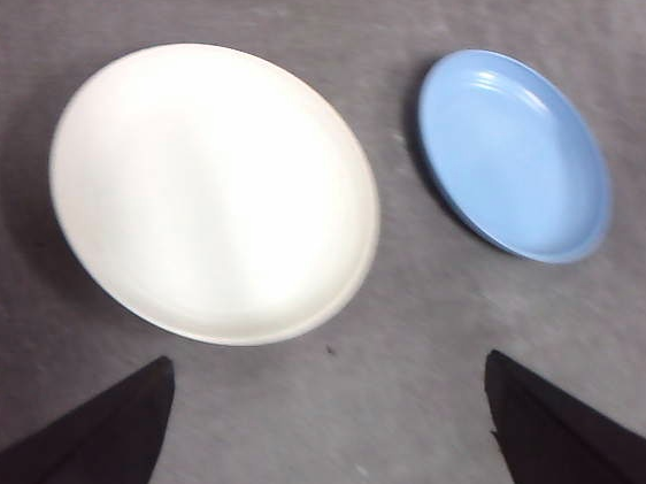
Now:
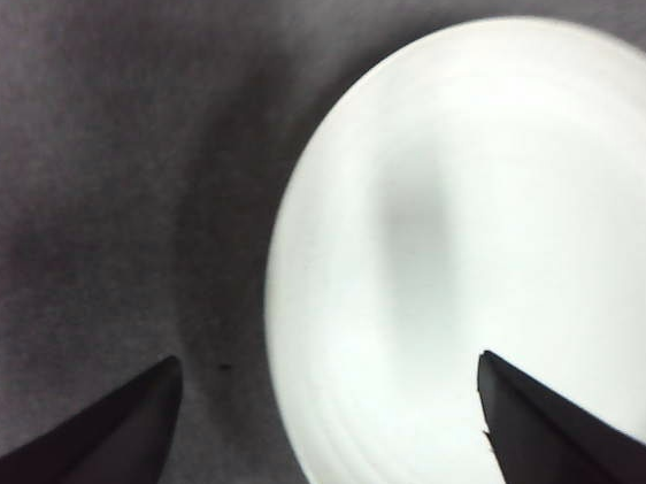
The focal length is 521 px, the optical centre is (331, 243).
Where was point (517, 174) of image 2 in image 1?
[211, 130]
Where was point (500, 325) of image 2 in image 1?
[212, 208]
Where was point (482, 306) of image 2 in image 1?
[199, 199]
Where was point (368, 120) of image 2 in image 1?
[107, 99]
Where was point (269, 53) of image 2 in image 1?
[47, 75]
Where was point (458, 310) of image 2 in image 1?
[184, 202]
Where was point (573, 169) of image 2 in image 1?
[244, 126]
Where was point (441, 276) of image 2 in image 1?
[172, 185]
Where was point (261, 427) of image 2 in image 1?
[65, 272]
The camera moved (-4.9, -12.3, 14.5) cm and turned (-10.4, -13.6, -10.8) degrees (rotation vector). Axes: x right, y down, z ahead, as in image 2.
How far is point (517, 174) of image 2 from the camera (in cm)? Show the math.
In image 1: (211, 130)
Lens distortion: small
With the camera's turn undone = (211, 130) rotated by (10.4, 13.6, 10.8) degrees = (366, 20)
Parallax in y = 20 − 174 = -154 px
Pixels from centre = 20 − 243 = -223 px
Depth = (focal length × move down − pixels from centre × move ahead) ÷ parallax = (521 × (-12.3) − (-223) × 14.5) ÷ (-154) = (-6408.3 − (-3233.5)) ÷ (-154) = -3174.8 ÷ (-154) = 20.6 cm
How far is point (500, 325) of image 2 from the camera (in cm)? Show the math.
In image 1: (212, 208)
Lens distortion: small
With the camera's turn undone = (212, 208) rotated by (10.4, 13.6, 10.8) degrees = (353, 102)
Parallax in y = 102 − 325 = -223 px
Pixels from centre = 102 − 243 = -141 px
Depth = (focal length × move down − pixels from centre × move ahead) ÷ parallax = (521 × (-12.3) − (-141) × 14.5) ÷ (-223) = (-6408.3 − (-2044.5)) ÷ (-223) = -4363.8 ÷ (-223) = 19.6 cm
